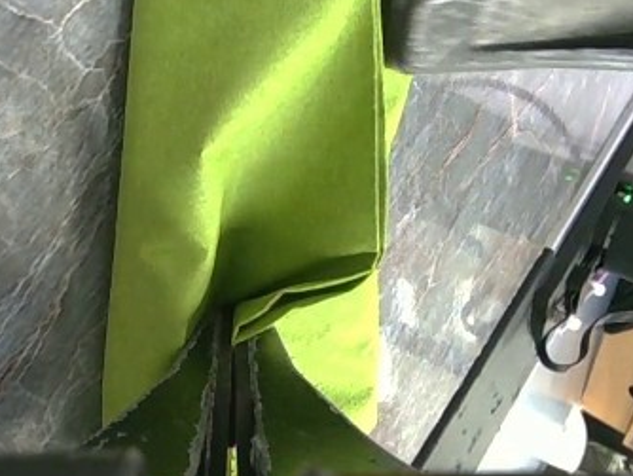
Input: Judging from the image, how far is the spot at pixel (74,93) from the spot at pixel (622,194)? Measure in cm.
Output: The segment joining the spot at pixel (74,93) and the spot at pixel (622,194) has a length of 44.9 cm.
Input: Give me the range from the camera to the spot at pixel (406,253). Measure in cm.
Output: The distance between the lens and the spot at pixel (406,253) is 23.8 cm.
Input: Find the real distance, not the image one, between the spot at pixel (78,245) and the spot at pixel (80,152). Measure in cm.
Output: The spot at pixel (78,245) and the spot at pixel (80,152) sit about 1.5 cm from each other.
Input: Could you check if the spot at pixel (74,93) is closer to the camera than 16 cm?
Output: Yes.
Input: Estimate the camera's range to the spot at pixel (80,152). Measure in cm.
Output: From the viewpoint of this photo, the spot at pixel (80,152) is 10.6 cm away.
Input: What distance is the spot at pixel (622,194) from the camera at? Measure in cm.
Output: The depth at the spot at pixel (622,194) is 48.9 cm.
